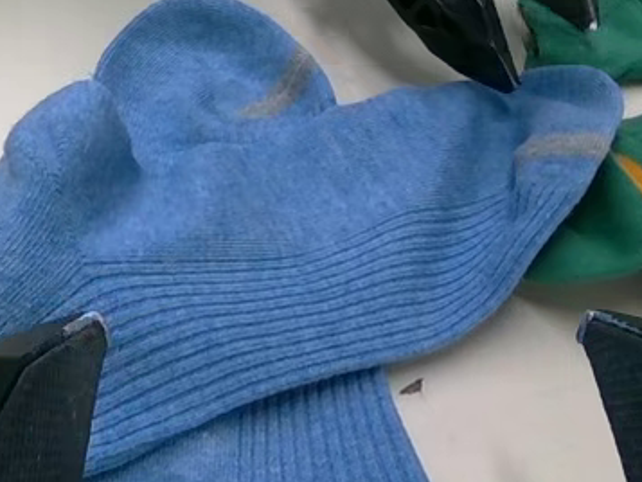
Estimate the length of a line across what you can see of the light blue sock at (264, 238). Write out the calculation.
Real span ~ 11.6 cm
Opposite edges: (35, 109), (448, 342)
Span in pixels = sqrt((448 - 35)**2 + (342 - 109)**2) = 474 px
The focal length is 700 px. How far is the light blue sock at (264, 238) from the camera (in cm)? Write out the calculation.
Distance = focal length * real span / span in pixels = 700 * 11.6 / 474 = 17.1 cm
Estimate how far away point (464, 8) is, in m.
0.208
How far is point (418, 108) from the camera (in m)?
0.211
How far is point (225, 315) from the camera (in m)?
0.170
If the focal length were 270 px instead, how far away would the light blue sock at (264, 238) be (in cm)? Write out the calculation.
Distance = focal length * real span / span in pixels = 270 * 11.6 / 474 = 6.6 cm
